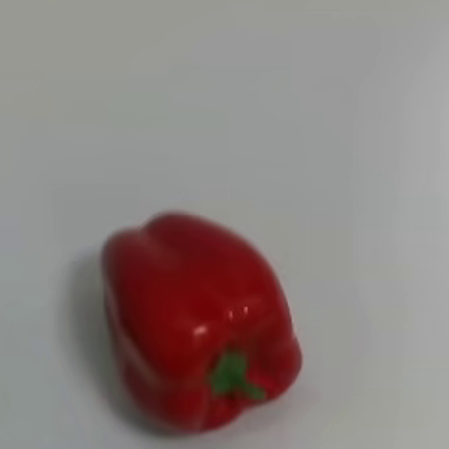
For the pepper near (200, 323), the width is 6.8 cm.
